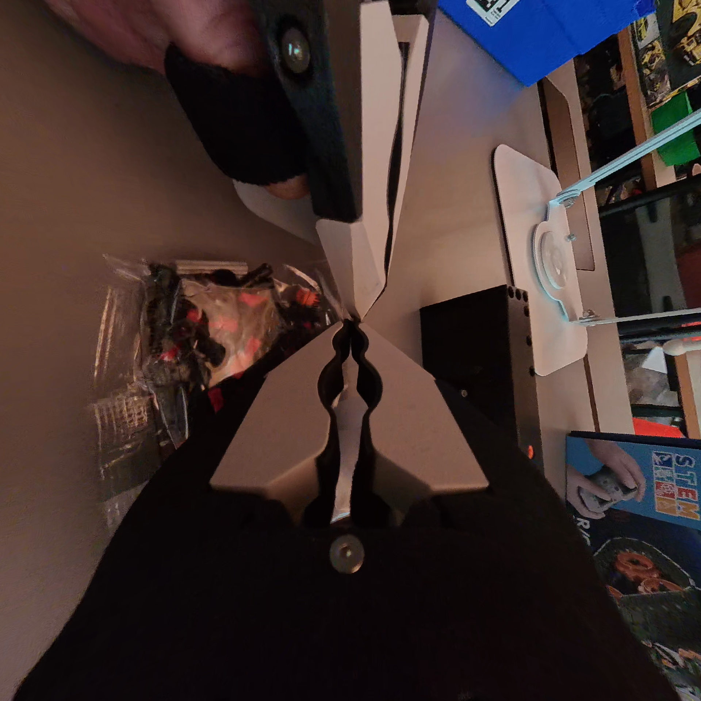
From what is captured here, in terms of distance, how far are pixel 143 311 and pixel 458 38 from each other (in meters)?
0.355

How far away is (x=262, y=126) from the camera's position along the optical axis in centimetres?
7.4

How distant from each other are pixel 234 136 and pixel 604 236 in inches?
59.65

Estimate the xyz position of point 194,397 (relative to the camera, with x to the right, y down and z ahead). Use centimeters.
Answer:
(-5.7, 1.7, 10.6)

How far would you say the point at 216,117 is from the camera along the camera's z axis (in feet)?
0.239

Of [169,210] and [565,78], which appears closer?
[169,210]

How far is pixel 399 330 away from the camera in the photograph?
0.600 feet

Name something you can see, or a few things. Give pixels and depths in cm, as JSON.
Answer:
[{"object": "blue bin", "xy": [550, 34], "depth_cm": 27.4}, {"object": "printed toy box", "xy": [644, 530], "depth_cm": 24.1}]

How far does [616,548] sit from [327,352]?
1.062ft

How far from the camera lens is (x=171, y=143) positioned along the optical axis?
117 mm

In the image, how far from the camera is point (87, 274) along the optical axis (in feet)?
0.321

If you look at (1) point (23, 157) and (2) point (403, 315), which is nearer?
(1) point (23, 157)

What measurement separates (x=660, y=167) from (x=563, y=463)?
1.775 m

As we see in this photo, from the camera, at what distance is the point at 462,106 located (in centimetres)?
25.7

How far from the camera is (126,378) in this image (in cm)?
10.1

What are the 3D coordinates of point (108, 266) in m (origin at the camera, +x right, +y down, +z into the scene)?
(-0.084, -0.029, 0.101)

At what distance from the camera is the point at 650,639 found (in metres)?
0.221

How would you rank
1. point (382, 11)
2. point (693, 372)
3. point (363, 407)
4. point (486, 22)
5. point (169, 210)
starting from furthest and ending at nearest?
point (693, 372) → point (486, 22) → point (363, 407) → point (169, 210) → point (382, 11)
